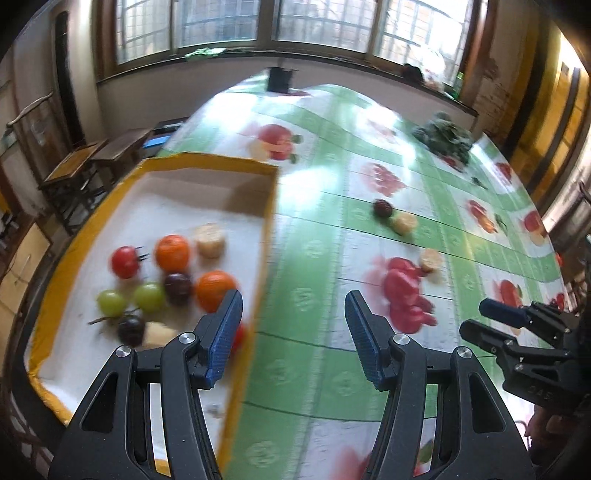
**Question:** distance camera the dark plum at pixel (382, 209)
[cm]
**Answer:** 26.2 cm from the camera.

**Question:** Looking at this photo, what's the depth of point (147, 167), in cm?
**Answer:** Looks like 24.1 cm.

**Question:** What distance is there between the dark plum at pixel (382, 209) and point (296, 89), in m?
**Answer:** Somewhere around 0.388 m.

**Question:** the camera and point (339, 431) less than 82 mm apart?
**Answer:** no

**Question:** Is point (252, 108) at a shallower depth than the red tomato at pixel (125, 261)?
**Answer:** no

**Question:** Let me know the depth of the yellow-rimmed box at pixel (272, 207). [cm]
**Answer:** It's roughly 20.5 cm from the lens.

